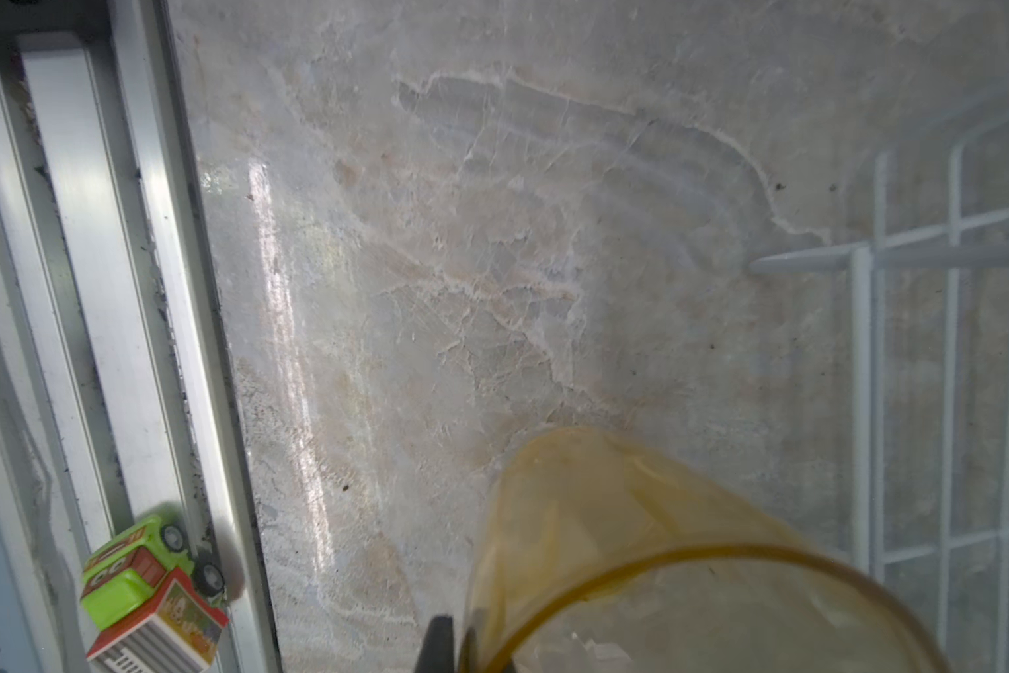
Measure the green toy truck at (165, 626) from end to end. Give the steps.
True span ≈ 5.6 cm
Endpoints: (96, 551), (204, 669)
Span in pixels = √((204 - 96)² + (669 - 551)²) = 160 px
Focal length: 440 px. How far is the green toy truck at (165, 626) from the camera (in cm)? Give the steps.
Distance = focal length × true span / span in pixels = 440 × 5.6 / 160 = 15.4 cm
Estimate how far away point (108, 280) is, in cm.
15.9
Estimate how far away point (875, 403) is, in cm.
18.1
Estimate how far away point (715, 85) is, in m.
0.156
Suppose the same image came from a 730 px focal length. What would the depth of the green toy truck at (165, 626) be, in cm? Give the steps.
Distance = focal length × true span / span in pixels = 730 × 5.6 / 160 = 25.5 cm
